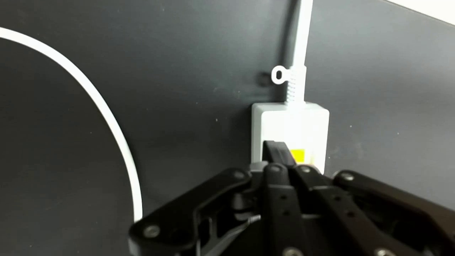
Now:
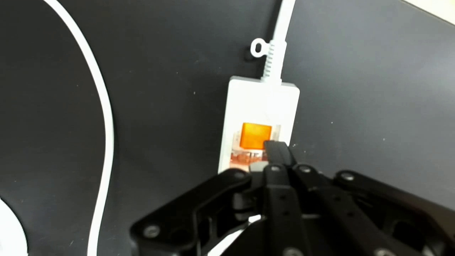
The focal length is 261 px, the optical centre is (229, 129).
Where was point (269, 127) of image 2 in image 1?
[302, 150]
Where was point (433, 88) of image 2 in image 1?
[433, 85]
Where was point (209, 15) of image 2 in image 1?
[222, 47]
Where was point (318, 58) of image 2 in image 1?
[330, 74]
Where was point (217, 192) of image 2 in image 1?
on the gripper
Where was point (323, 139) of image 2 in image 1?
[343, 147]
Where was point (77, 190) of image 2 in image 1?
[103, 243]
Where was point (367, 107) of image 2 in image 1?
[378, 111]
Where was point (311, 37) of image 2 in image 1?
[321, 55]
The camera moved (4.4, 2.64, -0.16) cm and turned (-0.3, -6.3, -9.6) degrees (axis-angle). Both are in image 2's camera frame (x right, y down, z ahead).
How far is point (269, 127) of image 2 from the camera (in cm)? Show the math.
Match in image 1: (302, 150)
Lens distortion: small
With the camera's turn undone = (302, 150) rotated by (0.3, 6.3, 9.6) degrees = (329, 164)
Parallax in x = 329 - 269 = 60 px
Pixels from centre = 329 - 229 = 100 px
Depth = (focal length · move right - pixels from centre · move ahead) / parallax = (261 · 4.4 - 100 · (-0.16)) / 60 = (1148.4 - (-16)) / 60 = 1164.4 / 60 = 19.4 cm
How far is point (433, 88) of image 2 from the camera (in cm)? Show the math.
Match in image 1: (433, 85)
Lens distortion: small
With the camera's turn undone = (433, 85) rotated by (0.3, 6.3, 9.6) degrees = (489, 120)
Parallax in x = 489 - 433 = 56 px
Pixels from centre = 489 - 229 = 260 px
Depth = (focal length · move right - pixels from centre · move ahead) / parallax = (261 · 4.4 - 260 · (-0.16)) / 56 = (1148.4 - (-41.6)) / 56 = 1190 / 56 = 21.2 cm
